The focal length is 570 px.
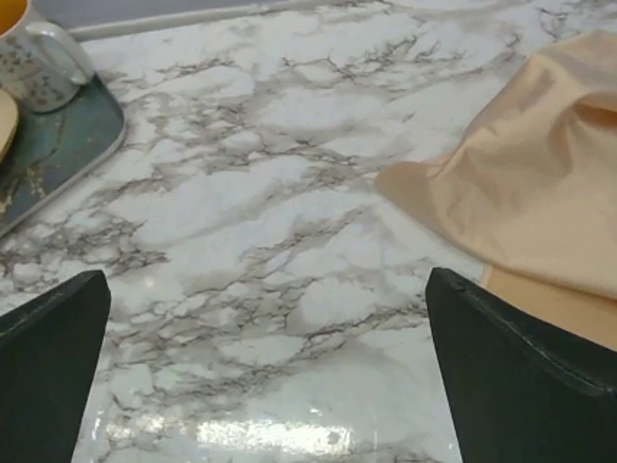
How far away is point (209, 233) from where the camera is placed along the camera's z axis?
55.3cm

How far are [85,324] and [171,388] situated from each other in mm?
380

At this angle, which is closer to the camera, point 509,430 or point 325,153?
point 509,430

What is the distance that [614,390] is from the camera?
0.07 meters

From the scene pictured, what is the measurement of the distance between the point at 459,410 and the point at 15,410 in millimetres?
90

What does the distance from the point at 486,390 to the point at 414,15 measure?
58.3 cm

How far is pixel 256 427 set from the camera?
1.504 ft

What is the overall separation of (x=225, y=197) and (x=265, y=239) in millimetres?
69

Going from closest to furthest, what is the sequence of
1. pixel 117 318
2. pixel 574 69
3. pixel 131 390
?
1. pixel 574 69
2. pixel 131 390
3. pixel 117 318

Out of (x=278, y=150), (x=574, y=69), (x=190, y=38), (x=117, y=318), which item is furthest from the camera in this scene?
(x=190, y=38)

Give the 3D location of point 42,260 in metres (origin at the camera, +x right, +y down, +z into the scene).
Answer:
(-0.283, 0.031, 0.588)

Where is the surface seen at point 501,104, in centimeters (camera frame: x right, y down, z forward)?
(15.2, -10.1, 44.7)

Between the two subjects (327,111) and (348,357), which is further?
(327,111)

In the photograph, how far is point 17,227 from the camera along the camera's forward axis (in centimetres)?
61.8

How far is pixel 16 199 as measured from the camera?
0.63 meters

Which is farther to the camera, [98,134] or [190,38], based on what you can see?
[190,38]

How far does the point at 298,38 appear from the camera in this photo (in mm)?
646

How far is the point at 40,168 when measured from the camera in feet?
2.11

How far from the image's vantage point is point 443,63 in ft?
1.90

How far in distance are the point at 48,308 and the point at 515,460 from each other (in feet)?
0.30

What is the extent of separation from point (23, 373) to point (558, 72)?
43.0 centimetres

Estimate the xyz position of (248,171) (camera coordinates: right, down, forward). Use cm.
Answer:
(-6.2, -6.1, 57.6)

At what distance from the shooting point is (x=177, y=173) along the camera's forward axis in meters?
0.60
